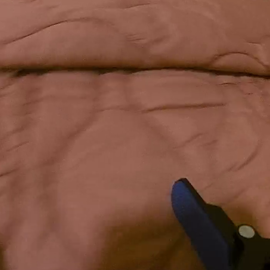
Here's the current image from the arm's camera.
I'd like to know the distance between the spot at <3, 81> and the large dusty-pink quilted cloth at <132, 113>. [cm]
That's roughly 8.5 cm.
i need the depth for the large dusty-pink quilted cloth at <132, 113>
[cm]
Roughly 14.1 cm from the viewpoint.
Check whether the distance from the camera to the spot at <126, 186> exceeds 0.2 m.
no
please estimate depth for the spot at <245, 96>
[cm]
The camera is 17.2 cm from the spot at <245, 96>.
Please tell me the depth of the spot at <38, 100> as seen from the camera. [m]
0.131 m or so.
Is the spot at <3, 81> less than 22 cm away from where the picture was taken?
yes
